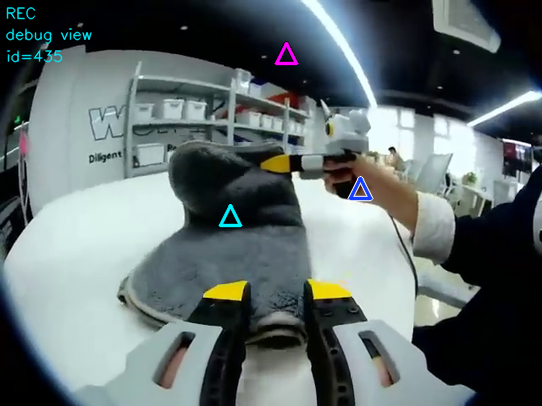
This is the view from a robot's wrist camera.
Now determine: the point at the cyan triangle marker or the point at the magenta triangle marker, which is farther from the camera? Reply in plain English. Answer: Measured from the camera, the farther of the point at the cyan triangle marker and the point at the magenta triangle marker is the point at the magenta triangle marker.
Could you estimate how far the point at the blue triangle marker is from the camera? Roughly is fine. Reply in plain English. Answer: The camera sees the point at the blue triangle marker at a depth of 0.3 metres.
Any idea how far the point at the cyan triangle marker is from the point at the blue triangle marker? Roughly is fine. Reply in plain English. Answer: The segment joining the point at the cyan triangle marker and the point at the blue triangle marker has a length of 0.2 metres.
